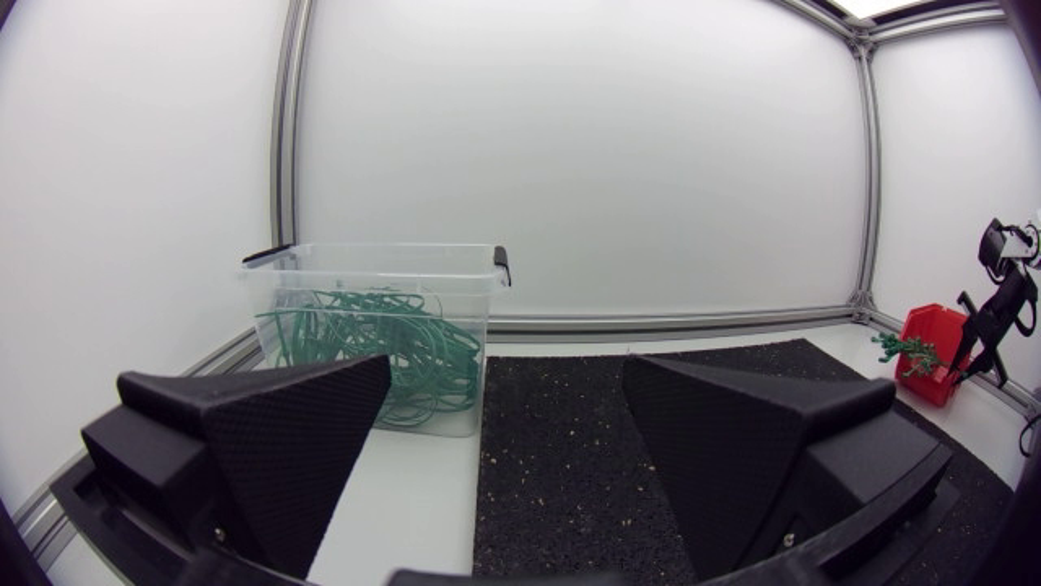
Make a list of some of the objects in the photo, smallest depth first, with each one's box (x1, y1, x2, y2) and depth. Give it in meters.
- black speckled rubber mat: [473, 340, 1012, 586]; 0.268 m
- clear plastic bin: [242, 244, 511, 436]; 0.302 m
- green cable: [255, 291, 481, 426]; 0.325 m

